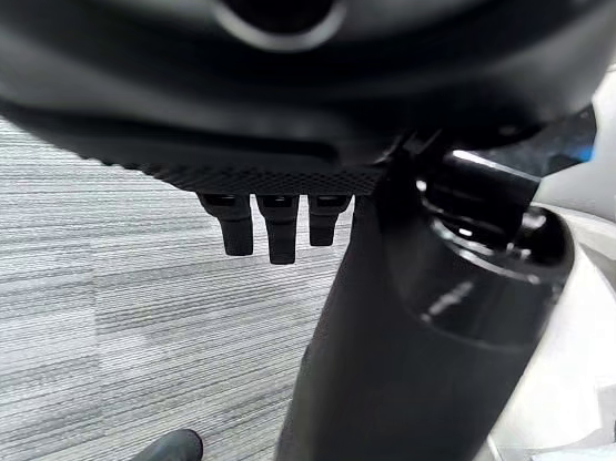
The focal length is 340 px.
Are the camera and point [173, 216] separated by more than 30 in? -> No
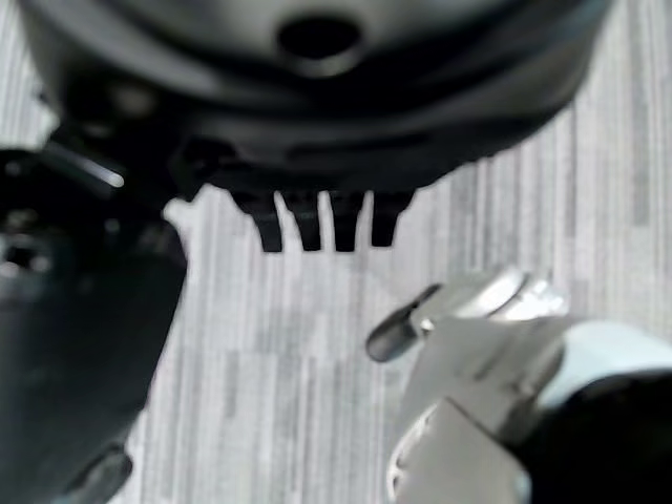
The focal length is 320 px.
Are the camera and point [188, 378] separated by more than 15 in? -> Yes
